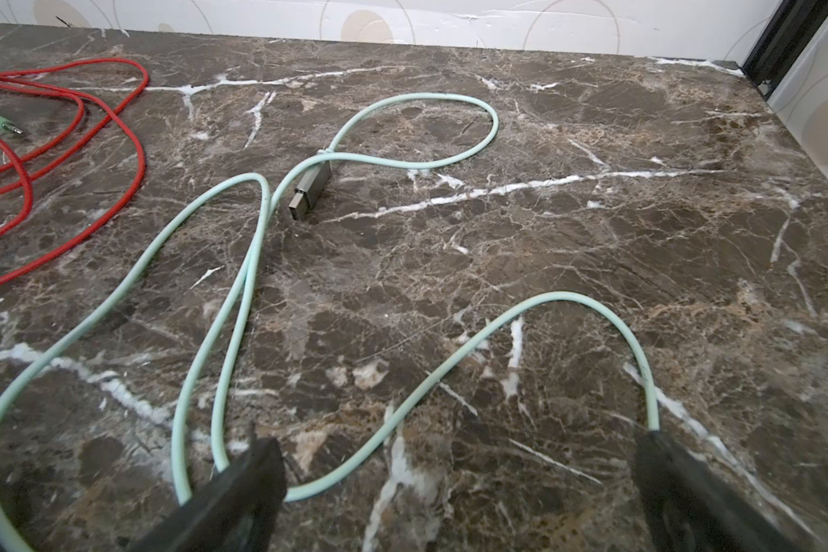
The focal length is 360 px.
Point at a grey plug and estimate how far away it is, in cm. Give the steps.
Location: (313, 191)
Opposite edges: (293, 219), (323, 162)
Span in the image = sqrt((323 - 293)^2 + (219 - 162)^2) = 64 px
Physical span ≈ 3.9 cm
Depth = focal length * physical span / span in the image = 360 * 3.9 / 64 = 21.9 cm
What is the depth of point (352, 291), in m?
0.197
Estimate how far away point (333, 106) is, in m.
0.298
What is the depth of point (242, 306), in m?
0.184
